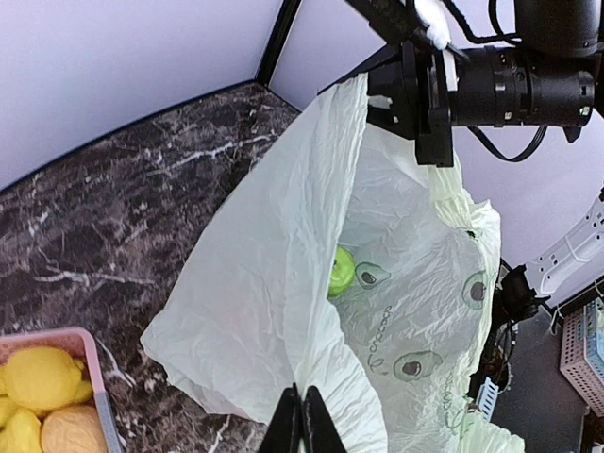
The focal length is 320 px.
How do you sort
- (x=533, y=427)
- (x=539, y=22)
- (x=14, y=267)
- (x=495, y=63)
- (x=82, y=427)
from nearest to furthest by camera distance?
(x=539, y=22), (x=495, y=63), (x=82, y=427), (x=14, y=267), (x=533, y=427)

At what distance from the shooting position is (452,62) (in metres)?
0.166

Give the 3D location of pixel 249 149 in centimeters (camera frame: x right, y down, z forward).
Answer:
(-8.4, -14.9, 60.2)

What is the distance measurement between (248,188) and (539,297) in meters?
0.511

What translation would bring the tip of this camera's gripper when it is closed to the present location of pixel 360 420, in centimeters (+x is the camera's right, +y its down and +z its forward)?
(2.3, 1.9, 1.4)

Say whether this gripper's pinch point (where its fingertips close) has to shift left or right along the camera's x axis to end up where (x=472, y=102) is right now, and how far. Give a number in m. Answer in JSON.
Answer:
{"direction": "right", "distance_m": 0.110}

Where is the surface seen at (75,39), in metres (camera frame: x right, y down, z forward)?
(-0.317, -0.274, 0.339)

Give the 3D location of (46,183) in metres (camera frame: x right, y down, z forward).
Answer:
(-0.388, -0.070, 0.403)

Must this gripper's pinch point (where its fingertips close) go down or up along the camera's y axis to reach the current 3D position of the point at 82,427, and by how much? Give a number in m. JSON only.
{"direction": "down", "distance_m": 0.125}

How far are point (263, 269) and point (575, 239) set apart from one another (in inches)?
18.71

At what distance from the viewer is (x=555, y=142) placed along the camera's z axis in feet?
1.604

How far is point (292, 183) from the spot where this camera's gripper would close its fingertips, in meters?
0.130

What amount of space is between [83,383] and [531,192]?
0.827m

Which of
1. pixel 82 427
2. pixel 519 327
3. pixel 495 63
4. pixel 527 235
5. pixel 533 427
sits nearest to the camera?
pixel 495 63

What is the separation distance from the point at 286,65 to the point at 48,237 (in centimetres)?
68.4

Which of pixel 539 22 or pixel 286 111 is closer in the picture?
pixel 539 22

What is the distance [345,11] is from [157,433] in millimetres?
831

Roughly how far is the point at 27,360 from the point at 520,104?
43.5 cm

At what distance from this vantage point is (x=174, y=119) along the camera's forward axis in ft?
1.907

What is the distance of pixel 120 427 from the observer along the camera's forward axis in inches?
10.74

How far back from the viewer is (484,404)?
17.05 inches

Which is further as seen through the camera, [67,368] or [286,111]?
[286,111]

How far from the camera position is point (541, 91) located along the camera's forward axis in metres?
0.147

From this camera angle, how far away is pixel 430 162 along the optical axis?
8.28 inches

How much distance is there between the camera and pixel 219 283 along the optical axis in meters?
0.191

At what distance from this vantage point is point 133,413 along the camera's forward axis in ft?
0.941

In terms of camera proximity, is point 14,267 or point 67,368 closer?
point 67,368
